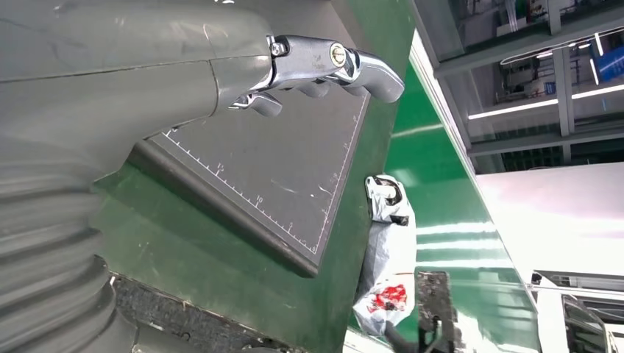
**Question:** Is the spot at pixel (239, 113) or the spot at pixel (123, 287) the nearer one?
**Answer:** The spot at pixel (123, 287) is nearer the lens.

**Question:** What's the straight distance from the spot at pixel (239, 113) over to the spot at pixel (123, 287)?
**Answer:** 6.1 in or so.

